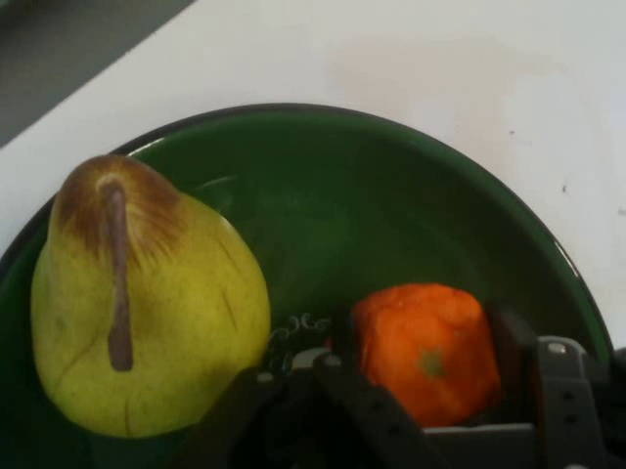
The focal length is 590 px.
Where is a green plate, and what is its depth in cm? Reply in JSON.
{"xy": [391, 196], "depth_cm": 25.0}
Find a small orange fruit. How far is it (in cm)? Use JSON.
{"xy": [424, 363], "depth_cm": 16.1}
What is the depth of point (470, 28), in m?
0.305
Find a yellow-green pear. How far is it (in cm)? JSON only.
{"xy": [148, 304], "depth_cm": 15.0}
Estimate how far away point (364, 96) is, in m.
0.279
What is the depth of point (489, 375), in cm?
16.3
